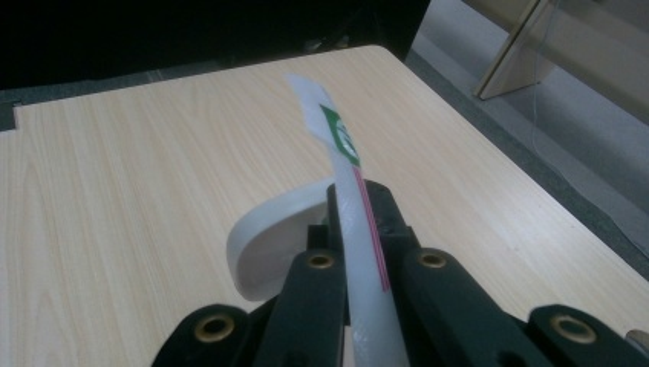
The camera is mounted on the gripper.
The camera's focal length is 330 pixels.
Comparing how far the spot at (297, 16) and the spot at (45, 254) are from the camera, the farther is the spot at (297, 16).
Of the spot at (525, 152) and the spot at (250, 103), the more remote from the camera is the spot at (525, 152).
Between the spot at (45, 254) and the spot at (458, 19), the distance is 258.5 cm.
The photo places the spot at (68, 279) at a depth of 27.3 cm.
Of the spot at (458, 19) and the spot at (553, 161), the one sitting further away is the spot at (458, 19).
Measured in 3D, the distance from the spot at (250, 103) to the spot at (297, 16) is 49.0 cm.
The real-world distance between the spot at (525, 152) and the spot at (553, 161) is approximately 13.1 cm.
